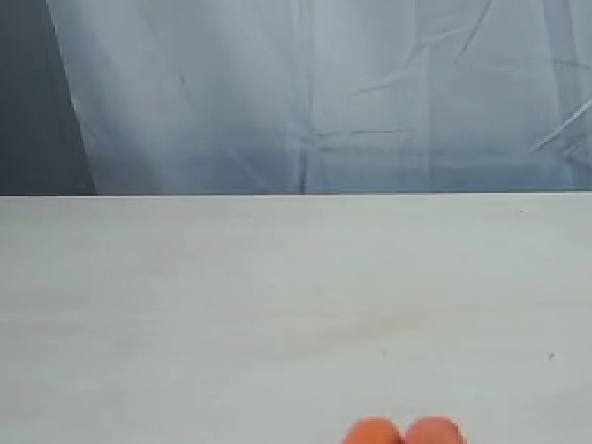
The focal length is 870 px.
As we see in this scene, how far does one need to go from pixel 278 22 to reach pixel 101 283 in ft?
0.833

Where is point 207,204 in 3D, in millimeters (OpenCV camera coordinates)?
(-69, -14, 704)

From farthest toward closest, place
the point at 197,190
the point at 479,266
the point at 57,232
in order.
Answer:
the point at 197,190, the point at 57,232, the point at 479,266

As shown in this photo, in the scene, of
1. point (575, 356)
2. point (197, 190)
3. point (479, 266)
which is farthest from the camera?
point (197, 190)

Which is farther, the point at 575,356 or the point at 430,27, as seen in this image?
the point at 430,27

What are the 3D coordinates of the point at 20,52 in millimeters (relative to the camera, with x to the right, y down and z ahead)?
(-227, -141, 768)

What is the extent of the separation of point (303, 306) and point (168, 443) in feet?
0.459

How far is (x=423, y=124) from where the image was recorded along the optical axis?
0.719 metres

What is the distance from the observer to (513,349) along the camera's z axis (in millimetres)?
484

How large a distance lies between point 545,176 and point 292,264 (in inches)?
10.06

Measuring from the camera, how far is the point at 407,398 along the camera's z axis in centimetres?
45.0

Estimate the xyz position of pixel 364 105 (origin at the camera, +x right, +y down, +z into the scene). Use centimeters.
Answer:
(5.7, -9.6, 72.0)

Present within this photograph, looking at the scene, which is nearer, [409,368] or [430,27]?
[409,368]

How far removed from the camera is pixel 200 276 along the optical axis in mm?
594

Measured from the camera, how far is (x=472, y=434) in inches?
16.55

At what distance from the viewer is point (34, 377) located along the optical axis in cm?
50.0

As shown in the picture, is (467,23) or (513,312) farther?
(467,23)

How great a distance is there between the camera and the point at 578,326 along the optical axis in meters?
0.499

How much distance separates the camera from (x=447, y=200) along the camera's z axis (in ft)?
2.227

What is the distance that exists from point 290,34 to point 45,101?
0.745 feet

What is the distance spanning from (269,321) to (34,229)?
0.240 metres

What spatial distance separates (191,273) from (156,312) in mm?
51

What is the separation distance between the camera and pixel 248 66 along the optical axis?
2.370 feet
